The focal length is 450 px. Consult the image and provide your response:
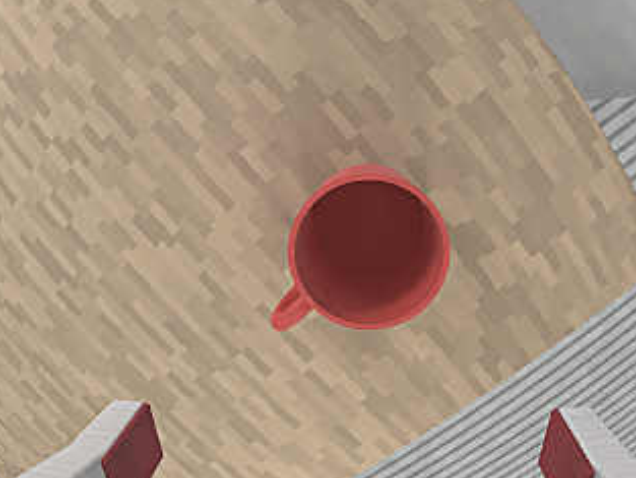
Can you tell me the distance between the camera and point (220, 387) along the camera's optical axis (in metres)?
0.331

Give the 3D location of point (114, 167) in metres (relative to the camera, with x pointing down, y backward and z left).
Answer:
(-0.056, -0.300, 0.145)

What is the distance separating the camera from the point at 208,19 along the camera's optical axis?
0.272 meters

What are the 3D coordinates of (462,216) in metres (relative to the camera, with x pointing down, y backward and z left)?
(-0.017, -0.284, -0.093)

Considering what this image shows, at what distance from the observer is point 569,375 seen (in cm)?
110.5

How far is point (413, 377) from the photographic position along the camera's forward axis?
31.3 centimetres

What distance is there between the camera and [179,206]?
0.302 metres

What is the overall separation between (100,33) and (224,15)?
0.094 metres

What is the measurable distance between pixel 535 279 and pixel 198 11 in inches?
11.57

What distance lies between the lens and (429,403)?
31.7cm

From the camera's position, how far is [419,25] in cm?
26.1

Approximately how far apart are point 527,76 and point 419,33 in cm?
7.4

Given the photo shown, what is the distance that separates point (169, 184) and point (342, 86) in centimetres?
13.1

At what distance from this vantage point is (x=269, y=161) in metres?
0.290

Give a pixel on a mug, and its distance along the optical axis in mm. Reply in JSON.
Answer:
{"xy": [364, 251], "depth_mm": 292}
